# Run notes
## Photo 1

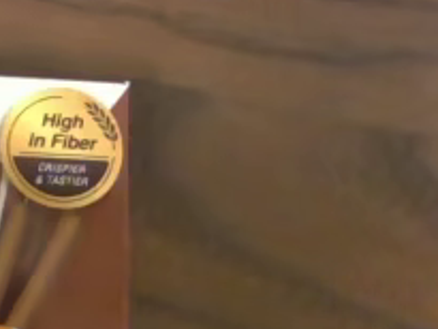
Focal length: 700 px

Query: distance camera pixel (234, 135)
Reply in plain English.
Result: Somewhere near 7.1 inches.
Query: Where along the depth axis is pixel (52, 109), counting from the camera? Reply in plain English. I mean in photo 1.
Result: I'd estimate 5.5 inches.
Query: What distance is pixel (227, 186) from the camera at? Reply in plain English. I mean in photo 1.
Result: 6.9 inches.
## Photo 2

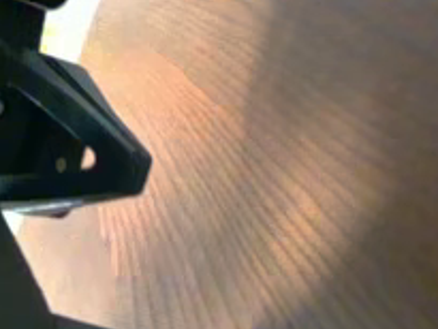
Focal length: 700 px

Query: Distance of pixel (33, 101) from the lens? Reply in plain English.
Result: That's 10.0 inches.
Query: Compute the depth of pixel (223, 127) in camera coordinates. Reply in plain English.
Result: It's about 15.5 inches away.
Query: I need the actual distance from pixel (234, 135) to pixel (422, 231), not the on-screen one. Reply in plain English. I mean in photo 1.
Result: 2.2 inches or so.
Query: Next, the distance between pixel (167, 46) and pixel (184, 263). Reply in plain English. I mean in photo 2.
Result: 8.5 inches
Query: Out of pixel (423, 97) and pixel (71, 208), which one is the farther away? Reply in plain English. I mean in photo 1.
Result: pixel (423, 97)
